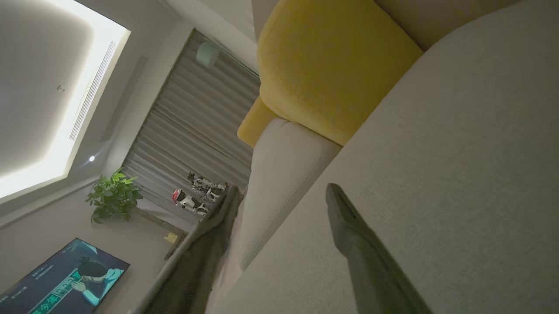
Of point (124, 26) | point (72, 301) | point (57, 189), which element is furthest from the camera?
point (57, 189)

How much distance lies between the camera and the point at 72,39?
83.21 inches

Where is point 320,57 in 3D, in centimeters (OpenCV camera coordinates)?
(9.7, -28.2, 51.5)

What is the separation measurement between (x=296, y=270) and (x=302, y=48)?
484 millimetres

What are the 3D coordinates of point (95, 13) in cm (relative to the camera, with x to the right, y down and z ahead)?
(-185.0, -162.1, 204.2)

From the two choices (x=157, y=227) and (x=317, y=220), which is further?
(x=157, y=227)

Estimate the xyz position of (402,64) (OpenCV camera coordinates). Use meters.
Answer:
(0.312, -0.280, 0.537)

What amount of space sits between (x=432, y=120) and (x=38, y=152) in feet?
12.92

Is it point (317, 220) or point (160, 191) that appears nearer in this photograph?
point (317, 220)

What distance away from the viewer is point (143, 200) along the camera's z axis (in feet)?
12.79

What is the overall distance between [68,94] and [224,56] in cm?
212.7

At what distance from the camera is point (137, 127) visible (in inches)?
143.32

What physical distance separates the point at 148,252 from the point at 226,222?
3.70 meters

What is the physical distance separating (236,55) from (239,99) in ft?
2.46

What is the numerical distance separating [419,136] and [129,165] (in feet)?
15.19

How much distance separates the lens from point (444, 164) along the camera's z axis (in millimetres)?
217

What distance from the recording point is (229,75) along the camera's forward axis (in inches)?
138.71

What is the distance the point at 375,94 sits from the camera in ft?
1.82

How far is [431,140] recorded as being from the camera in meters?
0.25

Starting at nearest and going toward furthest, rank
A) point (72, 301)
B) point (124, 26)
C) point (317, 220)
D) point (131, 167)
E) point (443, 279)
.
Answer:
point (443, 279), point (317, 220), point (72, 301), point (124, 26), point (131, 167)

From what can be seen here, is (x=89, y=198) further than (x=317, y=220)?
Yes

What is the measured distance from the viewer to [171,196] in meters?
4.07

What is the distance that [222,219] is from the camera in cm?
8.6
